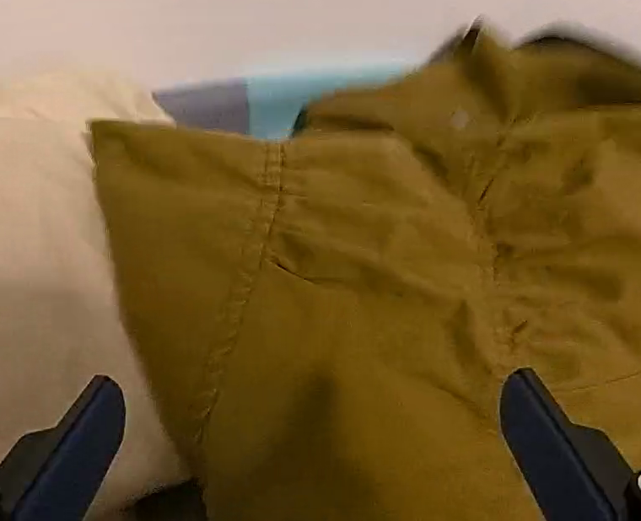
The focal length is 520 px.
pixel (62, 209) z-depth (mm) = 197
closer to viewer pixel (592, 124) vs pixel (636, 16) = pixel (592, 124)
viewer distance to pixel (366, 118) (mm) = 320
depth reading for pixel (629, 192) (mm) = 236
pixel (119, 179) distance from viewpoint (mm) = 208
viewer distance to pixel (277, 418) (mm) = 171
